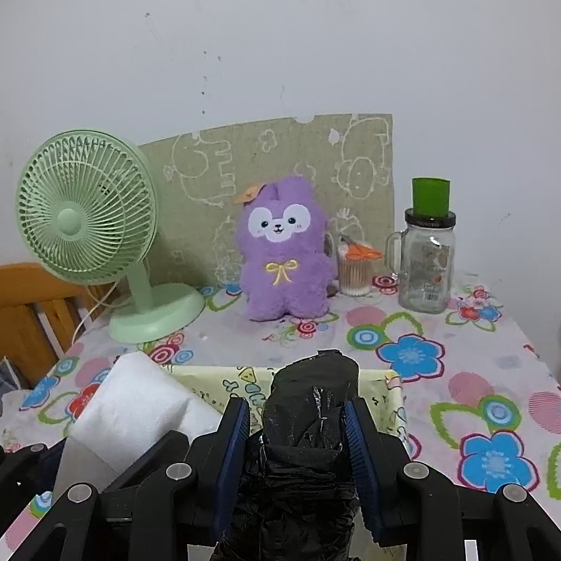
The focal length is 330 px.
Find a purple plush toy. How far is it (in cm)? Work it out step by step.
Position in the image: (288, 271)
Edges: (240, 252), (323, 244)
Span in the image = √((323 − 240)² + (252 − 244)²) = 83 px
True span ≈ 12.1 cm
Depth = focal length × true span ÷ span in the image = 330 × 12.1 ÷ 83 = 48.1 cm
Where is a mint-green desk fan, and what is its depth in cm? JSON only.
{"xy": [86, 200], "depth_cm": 31.8}
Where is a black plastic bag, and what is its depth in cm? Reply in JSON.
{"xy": [282, 559], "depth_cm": 9.1}
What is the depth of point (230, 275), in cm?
60.8
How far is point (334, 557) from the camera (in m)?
0.092
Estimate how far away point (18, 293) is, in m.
0.615
